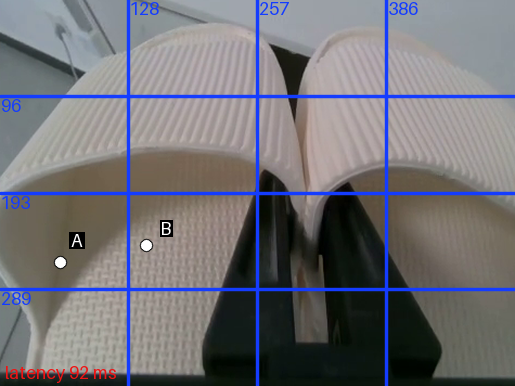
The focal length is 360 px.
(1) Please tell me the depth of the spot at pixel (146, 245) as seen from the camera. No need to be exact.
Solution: 188 mm
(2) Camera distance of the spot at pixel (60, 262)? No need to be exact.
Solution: 207 mm
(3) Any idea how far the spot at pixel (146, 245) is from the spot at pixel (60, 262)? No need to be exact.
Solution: 59 mm
